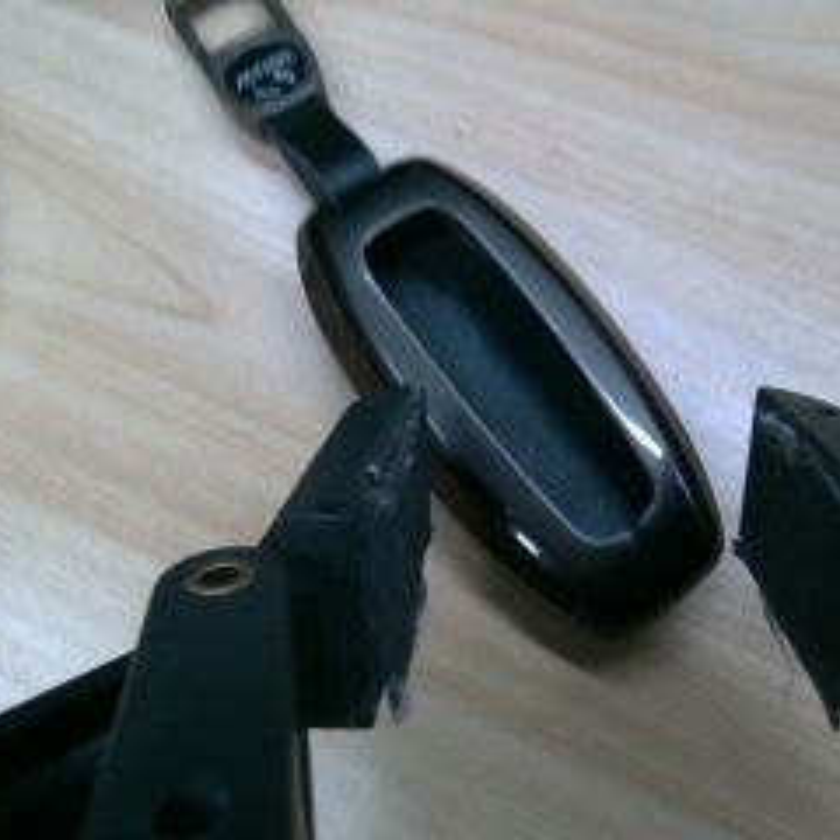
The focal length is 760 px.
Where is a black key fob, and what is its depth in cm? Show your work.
Pixel: (453, 309)
Edges: (343, 361), (522, 227)
Size in the image = √((522 - 343)² + (361 - 227)²) = 224 px
Real size ≈ 3.8 cm
Depth = focal length · real size / size in the image = 760 · 3.8 / 224 = 12.9 cm
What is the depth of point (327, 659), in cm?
7.4
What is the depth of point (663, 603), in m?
0.113
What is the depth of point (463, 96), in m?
0.156
